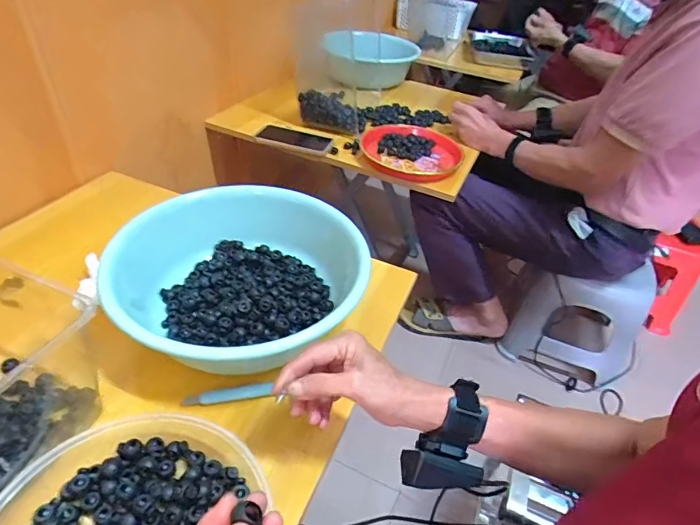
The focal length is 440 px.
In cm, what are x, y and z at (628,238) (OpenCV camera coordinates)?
(56.1, -4.8, 88.8)

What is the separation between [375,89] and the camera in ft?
4.001

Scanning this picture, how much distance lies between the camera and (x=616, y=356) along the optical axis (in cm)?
107.7

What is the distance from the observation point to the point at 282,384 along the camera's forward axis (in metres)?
0.370

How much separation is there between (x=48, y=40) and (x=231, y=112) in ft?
1.281

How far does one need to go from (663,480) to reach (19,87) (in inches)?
32.69

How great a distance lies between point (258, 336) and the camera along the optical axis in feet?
1.708

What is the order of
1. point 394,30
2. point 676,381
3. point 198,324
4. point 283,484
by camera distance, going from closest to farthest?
point 283,484 < point 198,324 < point 394,30 < point 676,381

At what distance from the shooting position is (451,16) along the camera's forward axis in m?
1.535

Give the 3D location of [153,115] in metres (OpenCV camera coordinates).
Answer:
(-0.403, -0.301, 0.903)

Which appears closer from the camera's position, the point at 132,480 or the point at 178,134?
the point at 132,480

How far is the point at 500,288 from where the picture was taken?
128.1 centimetres

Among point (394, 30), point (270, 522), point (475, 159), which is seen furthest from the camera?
point (394, 30)

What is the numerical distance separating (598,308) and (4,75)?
1193mm

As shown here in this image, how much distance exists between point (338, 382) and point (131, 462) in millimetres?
215

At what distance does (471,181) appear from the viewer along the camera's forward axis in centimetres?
97.0

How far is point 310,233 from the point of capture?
0.638 metres

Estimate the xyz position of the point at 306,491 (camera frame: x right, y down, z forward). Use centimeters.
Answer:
(-4.3, 22.5, 43.3)

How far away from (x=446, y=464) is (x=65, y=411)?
38.0 cm

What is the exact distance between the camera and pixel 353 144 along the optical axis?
954mm

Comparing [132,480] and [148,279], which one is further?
[148,279]

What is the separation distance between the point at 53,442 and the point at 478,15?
1915 mm

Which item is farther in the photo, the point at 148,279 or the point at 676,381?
the point at 676,381
